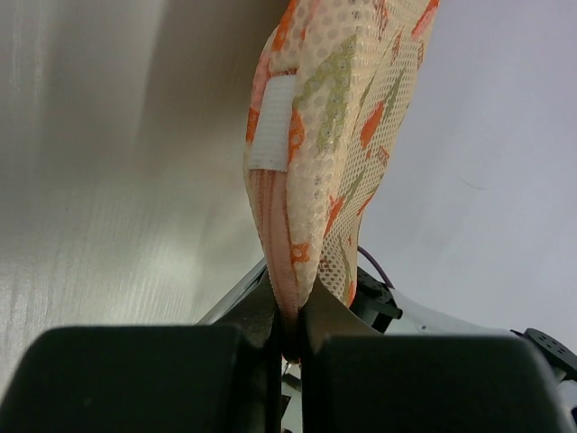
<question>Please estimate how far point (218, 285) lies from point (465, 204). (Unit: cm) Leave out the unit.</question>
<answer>56.8</answer>
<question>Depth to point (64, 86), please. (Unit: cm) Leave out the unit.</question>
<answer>7.8</answer>
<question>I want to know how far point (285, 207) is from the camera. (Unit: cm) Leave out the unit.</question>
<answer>8.5</answer>
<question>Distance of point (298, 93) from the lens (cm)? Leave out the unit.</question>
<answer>8.1</answer>
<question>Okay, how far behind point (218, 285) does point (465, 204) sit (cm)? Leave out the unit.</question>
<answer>41.0</answer>
